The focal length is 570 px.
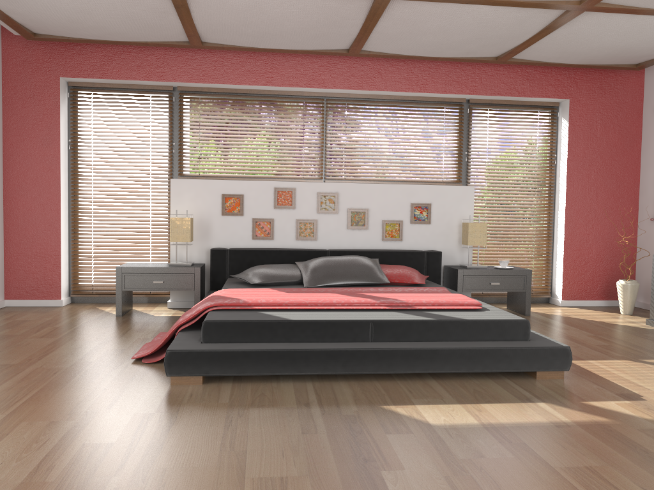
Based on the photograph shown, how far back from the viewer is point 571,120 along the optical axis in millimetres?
5716

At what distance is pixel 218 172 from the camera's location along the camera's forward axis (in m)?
5.52

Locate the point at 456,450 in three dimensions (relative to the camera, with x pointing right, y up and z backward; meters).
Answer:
(0.49, -0.78, -2.15)

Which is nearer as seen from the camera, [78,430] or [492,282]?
[78,430]

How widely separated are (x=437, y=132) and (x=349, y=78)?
1060mm

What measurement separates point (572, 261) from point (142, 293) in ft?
14.2

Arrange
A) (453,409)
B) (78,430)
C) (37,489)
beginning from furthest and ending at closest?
1. (453,409)
2. (78,430)
3. (37,489)

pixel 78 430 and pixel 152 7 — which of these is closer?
pixel 78 430

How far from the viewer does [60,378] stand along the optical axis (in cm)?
300

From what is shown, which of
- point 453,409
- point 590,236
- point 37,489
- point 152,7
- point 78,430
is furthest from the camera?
point 590,236

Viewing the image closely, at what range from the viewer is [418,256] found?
5.32 metres

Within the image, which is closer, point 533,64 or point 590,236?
point 533,64

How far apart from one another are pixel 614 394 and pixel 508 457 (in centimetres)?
111

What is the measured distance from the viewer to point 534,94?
5.66m

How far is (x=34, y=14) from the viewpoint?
13.8ft

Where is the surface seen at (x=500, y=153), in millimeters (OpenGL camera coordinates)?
(1805, 954, -5895)

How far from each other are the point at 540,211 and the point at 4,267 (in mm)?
5252

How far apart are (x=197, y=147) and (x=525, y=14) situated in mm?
3155

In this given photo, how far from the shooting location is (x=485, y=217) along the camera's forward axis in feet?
19.2

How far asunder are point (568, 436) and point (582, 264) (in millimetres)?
3902

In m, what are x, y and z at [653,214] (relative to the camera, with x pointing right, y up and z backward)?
(3.24, 0.30, -5.62)

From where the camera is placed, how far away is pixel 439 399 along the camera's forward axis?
276cm

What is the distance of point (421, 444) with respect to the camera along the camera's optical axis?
7.22ft
